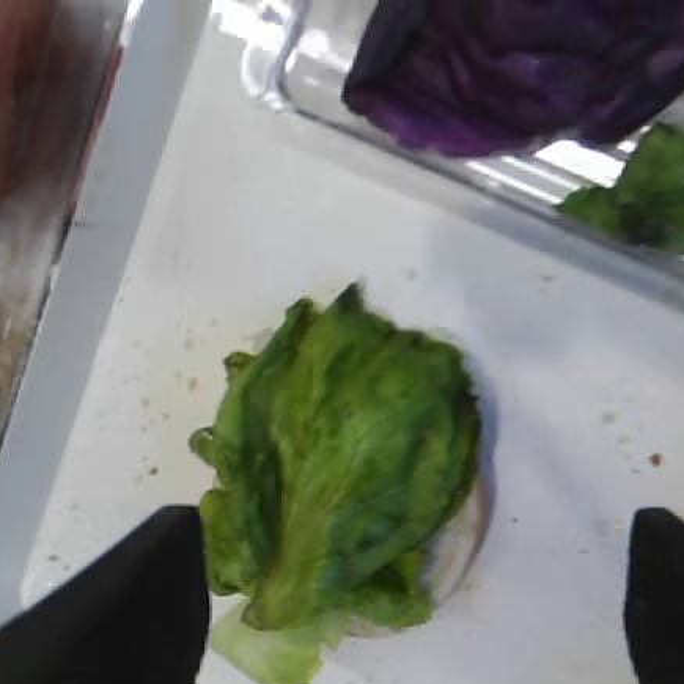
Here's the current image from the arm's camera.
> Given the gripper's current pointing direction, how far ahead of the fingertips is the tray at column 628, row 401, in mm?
119 millimeters
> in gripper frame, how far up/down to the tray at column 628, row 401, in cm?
Down: 2.8 centimeters
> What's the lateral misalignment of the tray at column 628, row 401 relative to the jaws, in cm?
Right: 6.7 centimeters
